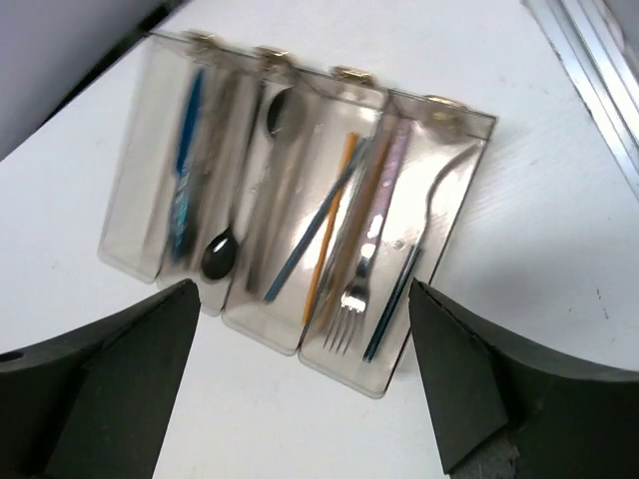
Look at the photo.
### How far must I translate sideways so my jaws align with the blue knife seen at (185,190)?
It comes to 14.3 cm to the left.

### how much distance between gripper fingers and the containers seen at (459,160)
About 24.3 cm.

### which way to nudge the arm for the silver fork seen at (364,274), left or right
It's right for the silver fork seen at (364,274).

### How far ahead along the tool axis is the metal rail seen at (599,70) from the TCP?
Still 21.9 cm.

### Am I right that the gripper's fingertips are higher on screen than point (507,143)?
No.

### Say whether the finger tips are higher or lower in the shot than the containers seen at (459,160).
In the shot, the finger tips appear lower than the containers seen at (459,160).

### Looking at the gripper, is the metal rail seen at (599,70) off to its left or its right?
Right, I think.

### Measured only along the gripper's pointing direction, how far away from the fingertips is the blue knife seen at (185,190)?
Approximately 23.5 cm.

